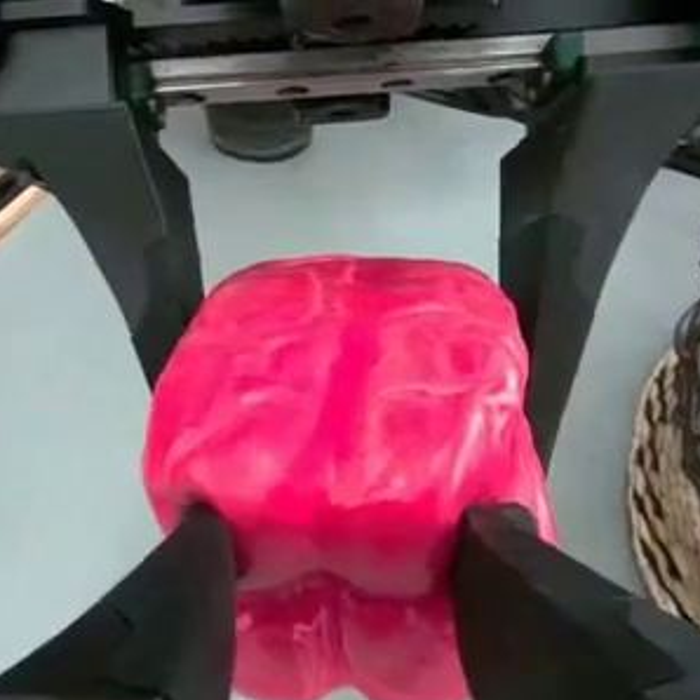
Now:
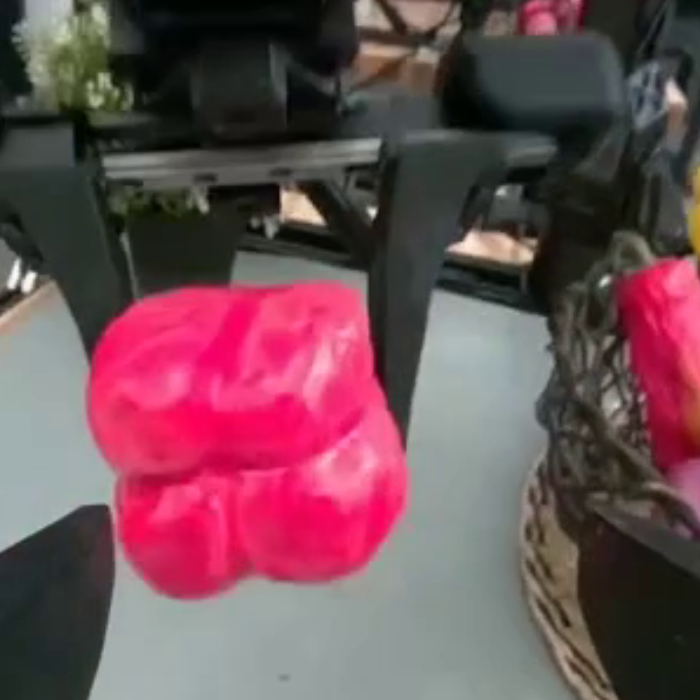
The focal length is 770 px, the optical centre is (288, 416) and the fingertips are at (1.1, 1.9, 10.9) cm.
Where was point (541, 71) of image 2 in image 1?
out of view
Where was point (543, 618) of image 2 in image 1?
[648, 568]
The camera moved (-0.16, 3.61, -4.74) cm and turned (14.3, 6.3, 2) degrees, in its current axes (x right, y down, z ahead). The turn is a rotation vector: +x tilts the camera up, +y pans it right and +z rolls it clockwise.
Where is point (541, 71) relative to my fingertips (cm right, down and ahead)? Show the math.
In image 1: out of view, so can't triangulate
Depth ≈ 17.9 cm
Right of the camera = (x - centre x) × depth / focal length = (541 - 288) × 17.9 / 770 = 5.9 cm
Down from the camera = (y - centre y) × depth / focal length = (71 - 416) × 17.9 / 770 = -8.0 cm
Offset = (right, down, depth) - fingertips = (5.9, -8.0, 17.9) - (1.1, 1.9, 10.9) = (4.8, -9.9, 7.0) cm
Would the fingertips close on that exact spot? no
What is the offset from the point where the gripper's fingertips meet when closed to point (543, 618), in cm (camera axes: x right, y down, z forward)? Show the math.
In image 1: (648, 568)
Lens distortion: small
Corrected for the turn = (648, 568) rotated by (-14.3, -6.3, -2) degrees = (582, 758)
Parallax in y = 758 - 618 = 140 px
Pixels from centre = 758 - 416 = 342 px
Depth = (focal length × move down - pixels from centre × move ahead) / parallax = (770 × 3.61 - 342 × (-4.74)) / 140 = (2779.7 - (-1621.08)) / 140 = 4400.78 / 140 = 31.4 cm
Right of the camera = (x - centre x) × depth / focal length = (543 - 288) × 31.4 / 770 = 10.4 cm
Down from the camera = (y - centre y) × depth / focal length = (618 - 416) × 31.4 / 770 = 8.2 cm
Offset = (right, down, depth) - fingertips = (10.4, 8.2, 31.4) - (1.1, 1.9, 10.9) = (9.3, 6.3, 20.5) cm
Would the fingertips close on that exact spot? no
